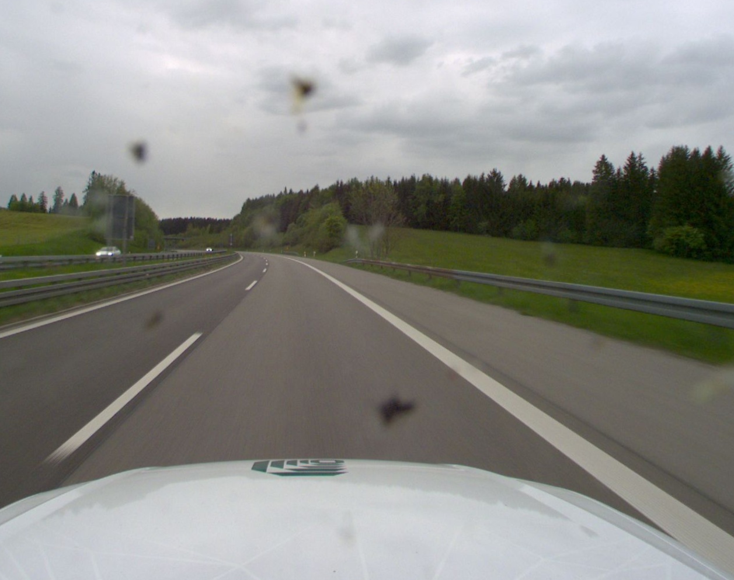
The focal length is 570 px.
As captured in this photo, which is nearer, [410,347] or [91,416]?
[91,416]

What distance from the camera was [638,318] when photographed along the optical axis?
10.5 m

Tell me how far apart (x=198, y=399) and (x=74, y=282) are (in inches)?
471

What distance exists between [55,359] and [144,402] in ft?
10.4

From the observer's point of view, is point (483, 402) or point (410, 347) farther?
point (410, 347)

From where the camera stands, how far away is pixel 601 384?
21.9 feet

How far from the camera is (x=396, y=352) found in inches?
332

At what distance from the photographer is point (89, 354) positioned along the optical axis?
8136 mm

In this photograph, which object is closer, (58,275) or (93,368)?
(93,368)

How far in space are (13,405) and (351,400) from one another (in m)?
3.40

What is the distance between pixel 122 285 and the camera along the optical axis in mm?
19731

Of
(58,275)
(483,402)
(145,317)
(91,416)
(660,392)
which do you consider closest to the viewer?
(91,416)

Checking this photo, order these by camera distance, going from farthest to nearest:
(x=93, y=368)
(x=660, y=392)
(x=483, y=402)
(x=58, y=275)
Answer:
(x=58, y=275)
(x=93, y=368)
(x=660, y=392)
(x=483, y=402)

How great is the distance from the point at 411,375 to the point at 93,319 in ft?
28.8

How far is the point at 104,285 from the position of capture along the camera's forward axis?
710 inches

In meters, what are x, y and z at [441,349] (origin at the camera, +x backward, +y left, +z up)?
(-8.63, -1.03, -0.84)

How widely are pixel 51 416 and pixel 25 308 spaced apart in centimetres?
874

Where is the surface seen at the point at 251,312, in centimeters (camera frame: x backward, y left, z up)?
(-1374, 289, -53)

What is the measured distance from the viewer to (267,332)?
1030 centimetres

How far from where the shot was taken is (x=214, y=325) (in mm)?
11347

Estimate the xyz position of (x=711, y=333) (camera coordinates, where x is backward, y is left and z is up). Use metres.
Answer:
(-8.52, -4.60, -0.54)

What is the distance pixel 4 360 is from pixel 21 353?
0.71 metres

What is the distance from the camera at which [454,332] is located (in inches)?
412
